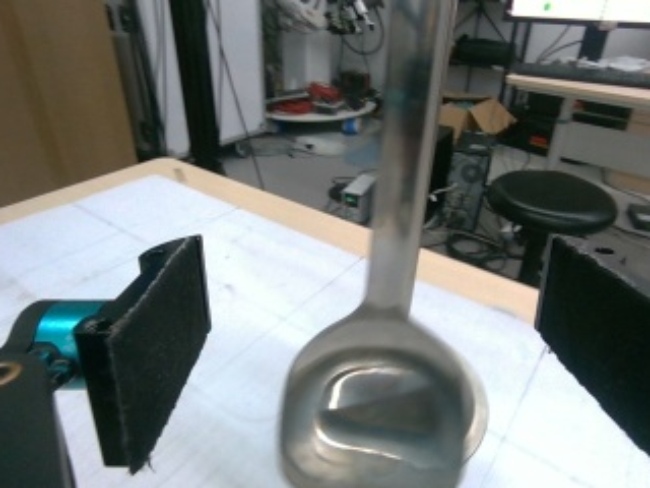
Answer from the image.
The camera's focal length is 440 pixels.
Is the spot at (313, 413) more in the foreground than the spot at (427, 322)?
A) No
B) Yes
B)
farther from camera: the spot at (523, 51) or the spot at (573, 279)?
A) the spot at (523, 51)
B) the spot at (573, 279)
A)
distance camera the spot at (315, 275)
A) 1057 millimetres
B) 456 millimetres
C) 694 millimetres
B)
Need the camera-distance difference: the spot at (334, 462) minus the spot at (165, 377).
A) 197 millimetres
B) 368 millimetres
A)
